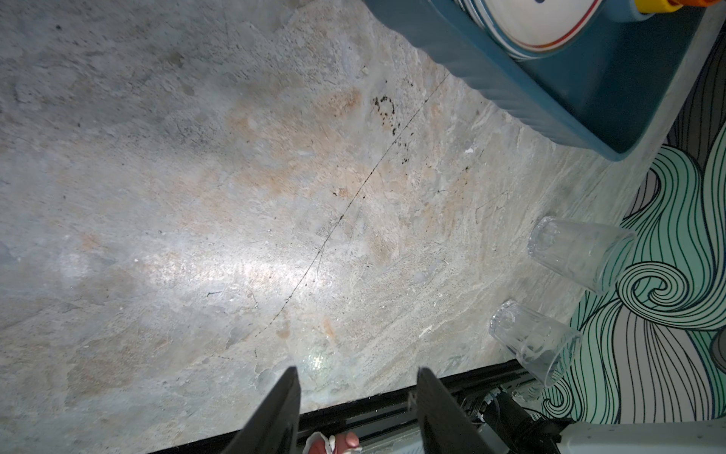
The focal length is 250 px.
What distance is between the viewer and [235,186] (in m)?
0.16

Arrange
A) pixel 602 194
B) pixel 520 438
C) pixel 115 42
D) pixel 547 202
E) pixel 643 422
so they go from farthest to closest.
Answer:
pixel 643 422, pixel 602 194, pixel 520 438, pixel 547 202, pixel 115 42

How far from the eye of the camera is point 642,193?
0.57 metres

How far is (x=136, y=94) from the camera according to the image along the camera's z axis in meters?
0.13

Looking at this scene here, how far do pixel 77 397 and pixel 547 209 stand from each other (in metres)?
0.52

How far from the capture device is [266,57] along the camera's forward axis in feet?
0.49

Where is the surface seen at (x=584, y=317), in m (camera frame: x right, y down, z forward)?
(0.559, 0.192, 0.624)

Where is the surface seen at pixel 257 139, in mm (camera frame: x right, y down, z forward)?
(-63, -55, 161)

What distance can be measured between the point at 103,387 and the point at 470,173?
33.8cm

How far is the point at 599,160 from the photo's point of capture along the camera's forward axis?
396mm

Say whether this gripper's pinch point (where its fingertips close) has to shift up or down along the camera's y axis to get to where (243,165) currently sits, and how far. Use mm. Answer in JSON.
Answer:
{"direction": "up", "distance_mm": 91}

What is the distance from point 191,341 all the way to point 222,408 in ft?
0.24

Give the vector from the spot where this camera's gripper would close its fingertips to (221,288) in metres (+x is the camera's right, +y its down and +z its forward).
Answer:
(-0.096, -0.015, 0.087)

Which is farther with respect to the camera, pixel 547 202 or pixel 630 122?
pixel 547 202

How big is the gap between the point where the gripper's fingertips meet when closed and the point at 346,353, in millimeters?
183

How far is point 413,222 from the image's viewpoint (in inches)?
9.86

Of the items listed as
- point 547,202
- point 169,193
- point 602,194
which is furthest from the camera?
point 602,194

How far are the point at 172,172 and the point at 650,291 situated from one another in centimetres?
85.0

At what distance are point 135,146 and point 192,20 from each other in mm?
67

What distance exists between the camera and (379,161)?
209 millimetres

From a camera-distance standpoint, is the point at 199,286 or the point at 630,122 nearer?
the point at 199,286

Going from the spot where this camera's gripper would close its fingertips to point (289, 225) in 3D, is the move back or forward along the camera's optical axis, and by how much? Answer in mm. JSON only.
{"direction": "forward", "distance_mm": 96}

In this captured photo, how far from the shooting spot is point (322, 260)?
21.4 cm

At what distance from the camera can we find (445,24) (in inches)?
4.67

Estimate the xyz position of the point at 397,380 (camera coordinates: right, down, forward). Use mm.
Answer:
(52, 176, 328)

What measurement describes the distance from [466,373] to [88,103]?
20.34 inches

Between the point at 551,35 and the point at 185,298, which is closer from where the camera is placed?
the point at 185,298
